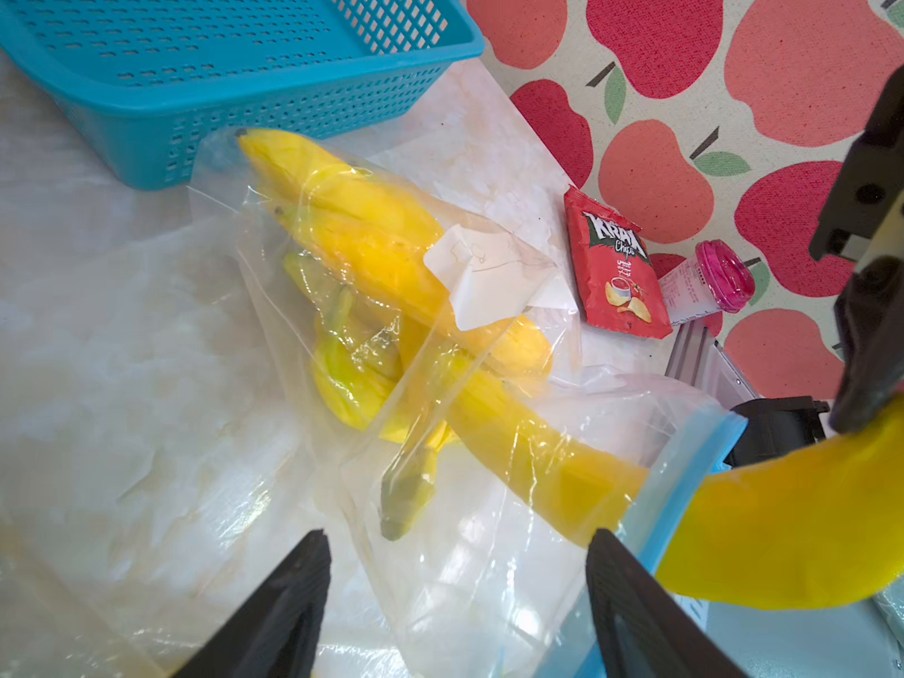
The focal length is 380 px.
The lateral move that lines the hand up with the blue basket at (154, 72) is 9.2 inches to the left.
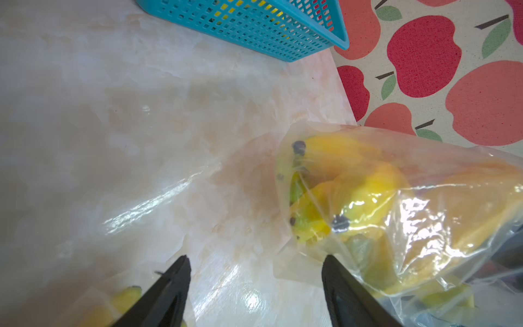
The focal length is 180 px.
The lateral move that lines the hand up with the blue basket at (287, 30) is 1.7 inches to the right.
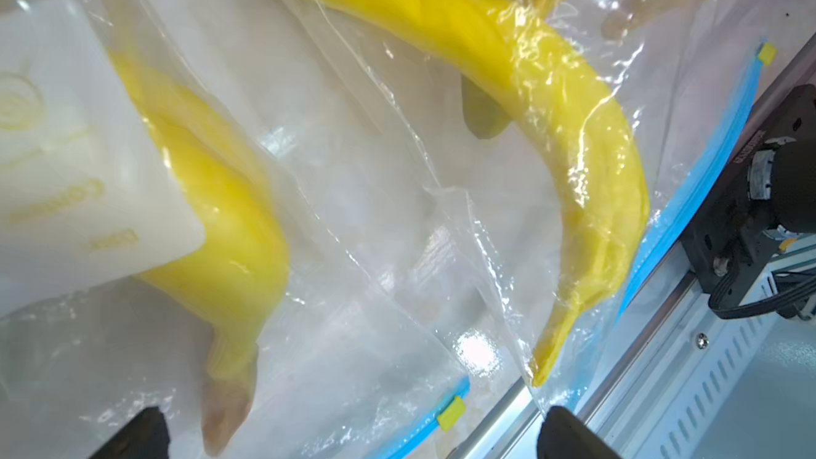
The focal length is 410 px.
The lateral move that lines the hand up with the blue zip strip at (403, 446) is 0.9 inches to the right.
